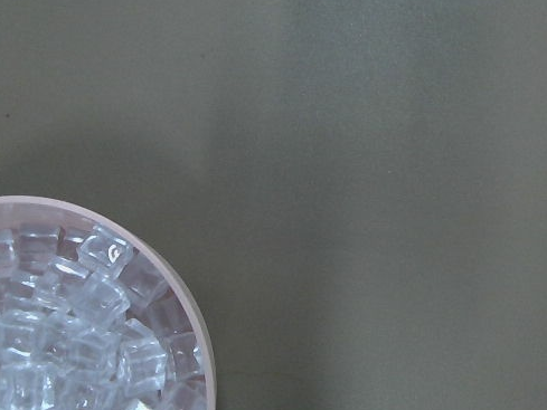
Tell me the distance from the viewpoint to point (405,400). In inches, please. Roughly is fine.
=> 13in.
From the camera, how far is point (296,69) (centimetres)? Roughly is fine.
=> 34cm.
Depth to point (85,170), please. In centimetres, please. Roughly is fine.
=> 36cm.
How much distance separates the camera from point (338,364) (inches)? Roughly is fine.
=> 13in.
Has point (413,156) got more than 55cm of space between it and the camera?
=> No.
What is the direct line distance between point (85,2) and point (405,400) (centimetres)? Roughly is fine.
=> 34cm.
